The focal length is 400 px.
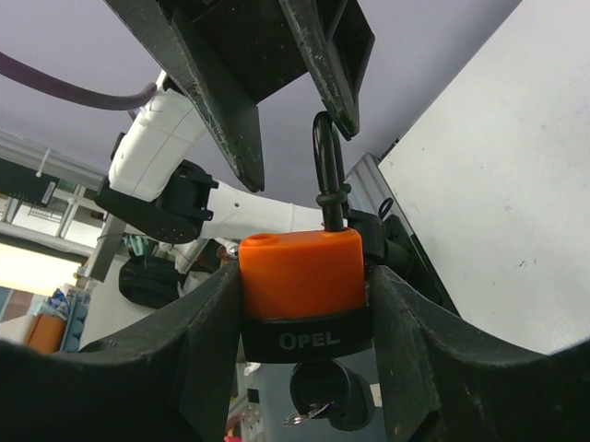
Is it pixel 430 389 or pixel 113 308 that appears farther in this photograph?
pixel 113 308

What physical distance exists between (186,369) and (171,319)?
0.016 m

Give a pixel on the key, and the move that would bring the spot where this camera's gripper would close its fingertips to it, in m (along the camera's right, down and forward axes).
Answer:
(303, 333), offset (-0.002, 0.019, -0.019)

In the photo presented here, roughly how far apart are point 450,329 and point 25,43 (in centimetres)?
73.1

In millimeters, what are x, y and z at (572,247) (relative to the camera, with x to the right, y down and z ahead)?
(322, 31, 445)

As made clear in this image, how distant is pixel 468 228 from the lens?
1.883 ft

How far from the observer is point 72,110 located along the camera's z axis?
67.9 centimetres

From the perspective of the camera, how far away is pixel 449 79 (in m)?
0.761

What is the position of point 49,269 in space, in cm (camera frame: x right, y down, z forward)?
(-175.3, 34.6, 293.0)

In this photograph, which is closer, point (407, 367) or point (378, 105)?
point (407, 367)

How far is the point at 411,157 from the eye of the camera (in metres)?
0.734

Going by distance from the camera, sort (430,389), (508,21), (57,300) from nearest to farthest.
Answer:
(430,389) < (508,21) < (57,300)

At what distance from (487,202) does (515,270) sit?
11.3 centimetres

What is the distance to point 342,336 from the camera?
0.130 m

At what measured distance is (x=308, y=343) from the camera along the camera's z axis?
13.0cm

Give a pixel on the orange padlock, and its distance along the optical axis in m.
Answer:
(300, 272), 0.131 m

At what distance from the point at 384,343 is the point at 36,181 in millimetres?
928

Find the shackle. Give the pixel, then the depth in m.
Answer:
(325, 157), 0.135 m

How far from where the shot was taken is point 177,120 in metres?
0.367

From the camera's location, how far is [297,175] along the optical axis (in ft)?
2.814
